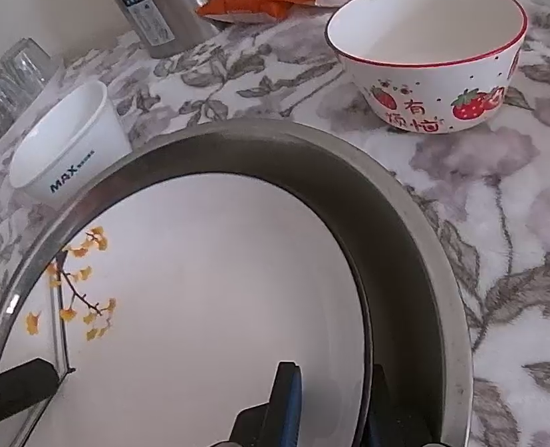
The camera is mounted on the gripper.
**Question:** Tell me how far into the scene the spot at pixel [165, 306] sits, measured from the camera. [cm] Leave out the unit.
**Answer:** 18.1

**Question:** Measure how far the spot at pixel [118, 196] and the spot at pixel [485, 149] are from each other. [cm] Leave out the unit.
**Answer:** 19.8

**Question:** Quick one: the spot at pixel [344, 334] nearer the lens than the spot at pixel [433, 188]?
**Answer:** Yes

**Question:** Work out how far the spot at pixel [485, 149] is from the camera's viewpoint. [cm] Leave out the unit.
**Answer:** 20.2

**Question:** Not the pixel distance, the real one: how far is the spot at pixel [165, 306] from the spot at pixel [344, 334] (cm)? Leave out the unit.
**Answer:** 9.3

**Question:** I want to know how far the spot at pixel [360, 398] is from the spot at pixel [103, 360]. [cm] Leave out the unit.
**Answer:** 13.1

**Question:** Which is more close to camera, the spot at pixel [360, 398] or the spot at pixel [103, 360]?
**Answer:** spot at pixel [360, 398]

